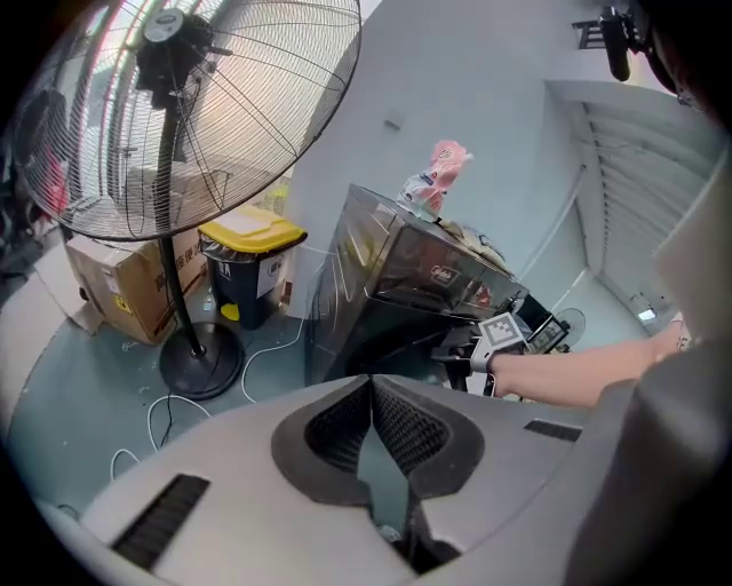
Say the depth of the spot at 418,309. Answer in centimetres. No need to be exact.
33 centimetres
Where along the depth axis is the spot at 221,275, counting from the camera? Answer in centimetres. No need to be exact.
67 centimetres
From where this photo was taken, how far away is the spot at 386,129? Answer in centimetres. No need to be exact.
65 centimetres
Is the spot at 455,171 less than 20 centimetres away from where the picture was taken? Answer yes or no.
No
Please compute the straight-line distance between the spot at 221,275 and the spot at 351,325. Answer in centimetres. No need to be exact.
76 centimetres
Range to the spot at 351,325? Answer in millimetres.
326 millimetres
